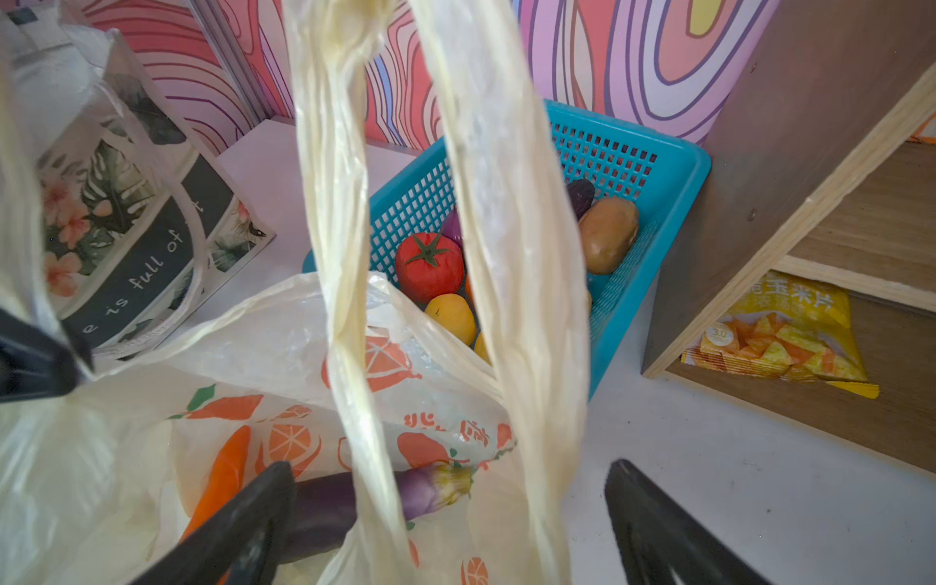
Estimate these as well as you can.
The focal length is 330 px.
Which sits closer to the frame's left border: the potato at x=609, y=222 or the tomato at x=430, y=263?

the tomato

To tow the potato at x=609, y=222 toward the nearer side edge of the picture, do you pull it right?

yes

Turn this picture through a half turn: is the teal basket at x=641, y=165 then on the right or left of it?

left

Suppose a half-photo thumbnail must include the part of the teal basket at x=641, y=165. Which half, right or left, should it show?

right

